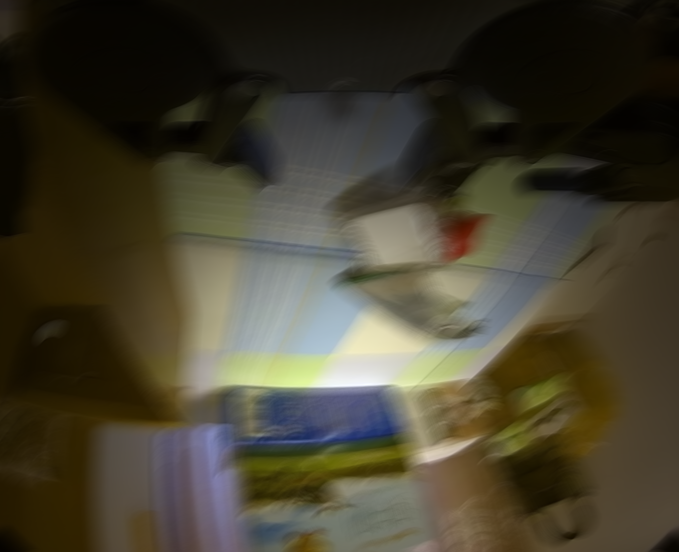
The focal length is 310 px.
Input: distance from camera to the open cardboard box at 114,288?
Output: 11.5 centimeters.
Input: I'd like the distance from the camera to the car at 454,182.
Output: 23.9 centimeters.
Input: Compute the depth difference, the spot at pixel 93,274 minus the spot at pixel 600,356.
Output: -109.9 centimeters.
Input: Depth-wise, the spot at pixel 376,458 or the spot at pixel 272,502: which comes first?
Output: The spot at pixel 272,502.
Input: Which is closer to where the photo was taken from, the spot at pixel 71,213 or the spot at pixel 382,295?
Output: The spot at pixel 71,213.
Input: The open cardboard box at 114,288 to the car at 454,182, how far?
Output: 24.0 centimeters.
